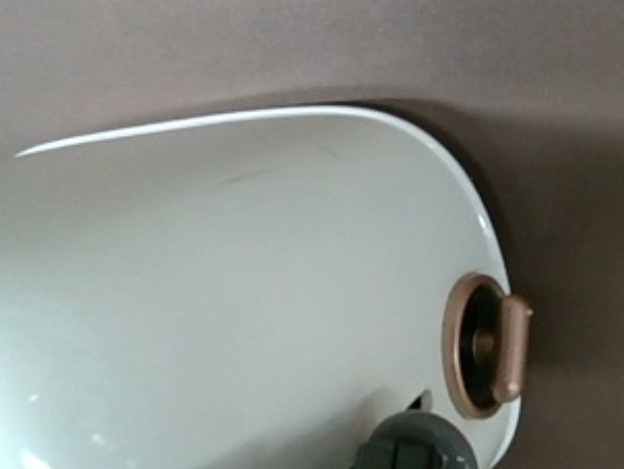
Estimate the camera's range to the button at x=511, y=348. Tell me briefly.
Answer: The button at x=511, y=348 lies at roughly 21cm from the camera.
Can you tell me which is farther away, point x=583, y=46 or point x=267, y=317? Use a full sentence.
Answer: Of point x=583, y=46 and point x=267, y=317, the one with the larger depth is point x=583, y=46.
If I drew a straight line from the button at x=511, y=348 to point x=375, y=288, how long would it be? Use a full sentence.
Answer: Point x=375, y=288 lies at a distance from the button at x=511, y=348 of about 5cm.
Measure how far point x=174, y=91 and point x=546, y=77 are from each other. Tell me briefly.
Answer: Measured point to point, point x=174, y=91 and point x=546, y=77 are 14cm apart.
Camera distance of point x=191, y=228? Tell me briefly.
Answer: The scene depth at point x=191, y=228 is 17cm.
